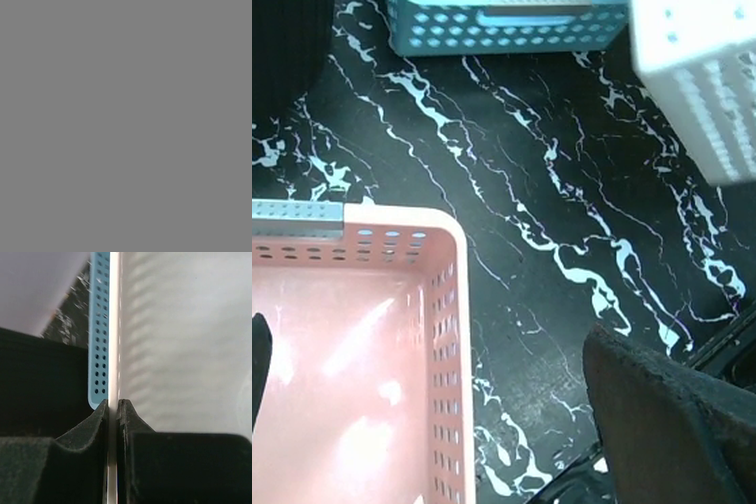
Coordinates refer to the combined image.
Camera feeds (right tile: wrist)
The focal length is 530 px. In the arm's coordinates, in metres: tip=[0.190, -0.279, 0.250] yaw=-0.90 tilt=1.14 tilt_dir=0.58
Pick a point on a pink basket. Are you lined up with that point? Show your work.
Pink basket: pixel (332, 393)
Going straight down, the gripper lands at: (372, 377)
Error right in the picture ≈ -0.024 m
Error up in the picture ≈ -0.011 m
Picture right, in the arm's axes = (cos(yaw), sin(yaw)) = (cos(-0.90), sin(-0.90)) = (0.622, -0.783)
Picture up, in the arm's axes = (-sin(yaw), cos(yaw)) = (0.783, 0.622)
Move = error right · picture right + error up · picture up = -0.024 · (0.622, -0.783) + (-0.011) · (0.783, 0.622) = (-0.024, 0.012) m
Goal = tip + move = (0.190, -0.279) + (-0.024, 0.012) = (0.166, -0.267) m
Length of the move = √((-0.024)² + 0.012²) = 0.027 m
Lined up (within 0.02 m)? 0.027 ≥ 0.02, so no
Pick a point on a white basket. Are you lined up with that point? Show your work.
White basket: pixel (732, 53)
Going straight down, the gripper lands at: (372, 377)
Error right in the picture ≈ 0.167 m
Error up in the picture ≈ 0.154 m
Picture right, in the arm's axes = (cos(yaw), sin(yaw)) = (cos(-0.90), sin(-0.90)) = (0.622, -0.783)
Picture up, in the arm's axes = (-sin(yaw), cos(yaw)) = (0.783, 0.622)
Move = error right · picture right + error up · picture up = 0.167 · (0.622, -0.783) + 0.154 · (0.783, 0.622) = (0.224, -0.035) m
Goal = tip + move = (0.190, -0.279) + (0.224, -0.035) = (0.414, -0.314) m
Length of the move = √(0.224² + (-0.035)²) = 0.227 m
Lined up (within 0.02 m)? 0.227 ≥ 0.02, so no
